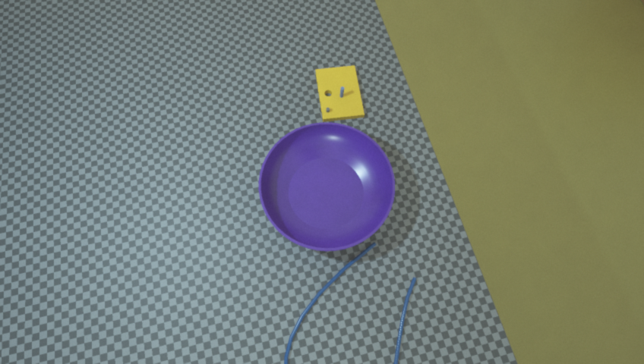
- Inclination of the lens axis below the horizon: 70 deg
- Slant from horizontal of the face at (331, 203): 0 deg
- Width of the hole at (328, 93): 0.5 in
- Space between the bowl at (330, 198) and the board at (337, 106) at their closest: 1.5 in
